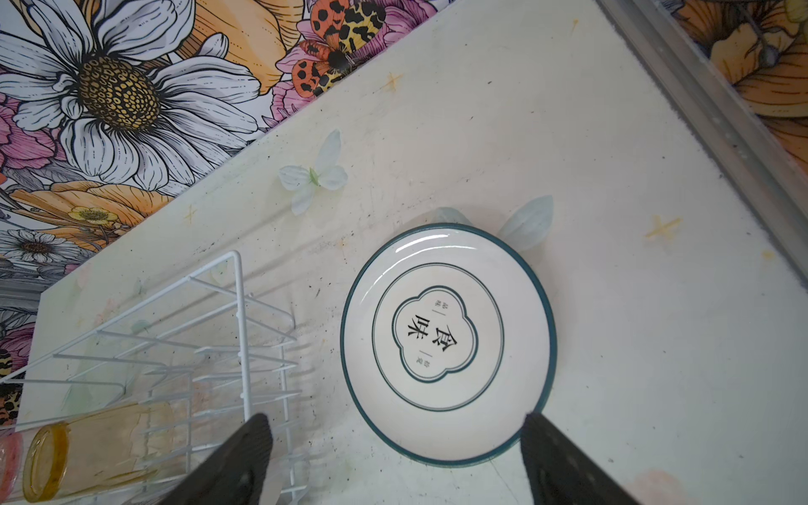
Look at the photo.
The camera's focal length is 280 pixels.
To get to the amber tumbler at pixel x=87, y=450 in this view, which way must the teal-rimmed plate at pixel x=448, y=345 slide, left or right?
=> left
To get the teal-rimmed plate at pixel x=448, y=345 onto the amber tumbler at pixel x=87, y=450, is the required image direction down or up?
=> down
